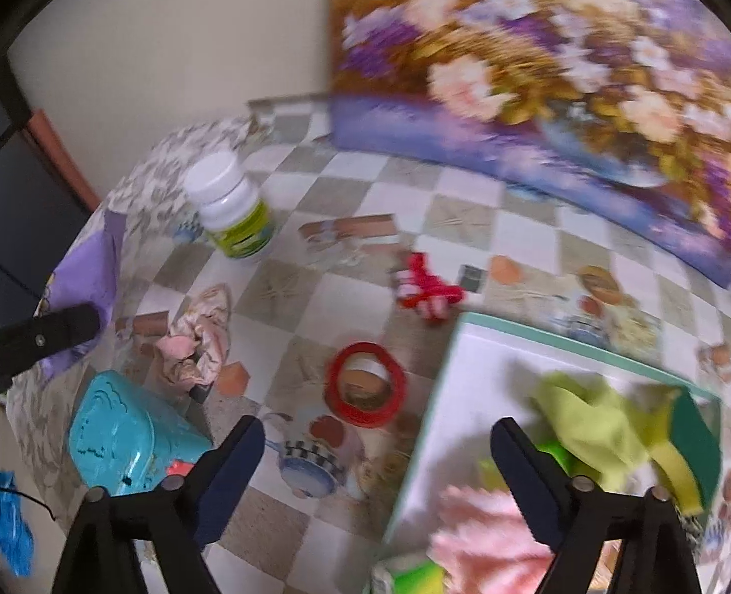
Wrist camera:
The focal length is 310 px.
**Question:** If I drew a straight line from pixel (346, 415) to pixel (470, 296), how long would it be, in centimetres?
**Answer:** About 13.3cm.

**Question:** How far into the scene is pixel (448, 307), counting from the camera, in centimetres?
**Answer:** About 23.2cm.

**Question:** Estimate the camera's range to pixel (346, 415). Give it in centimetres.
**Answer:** About 19.2cm.

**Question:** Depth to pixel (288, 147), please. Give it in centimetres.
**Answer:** About 38.4cm.

